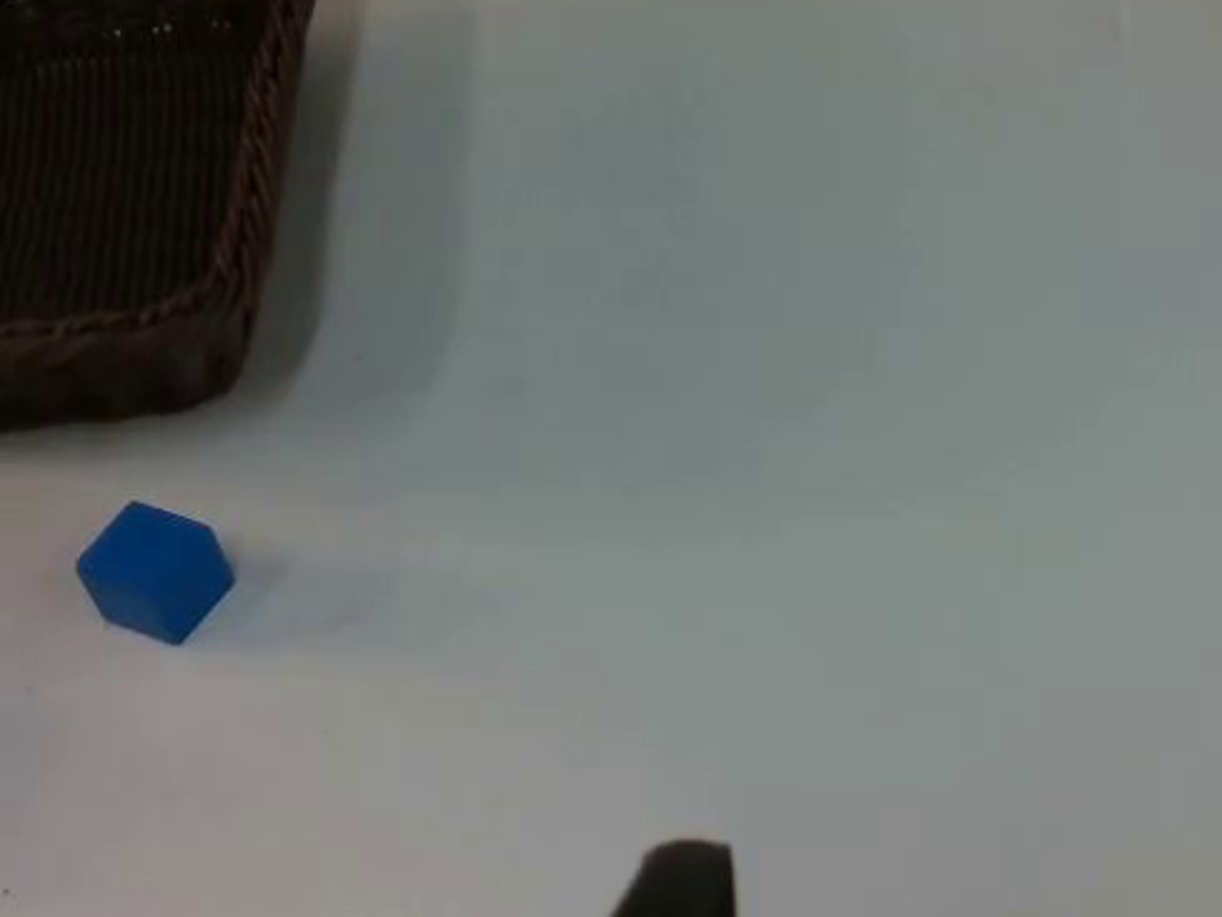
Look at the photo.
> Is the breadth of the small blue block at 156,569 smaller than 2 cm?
no
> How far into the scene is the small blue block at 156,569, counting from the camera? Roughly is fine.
46 cm
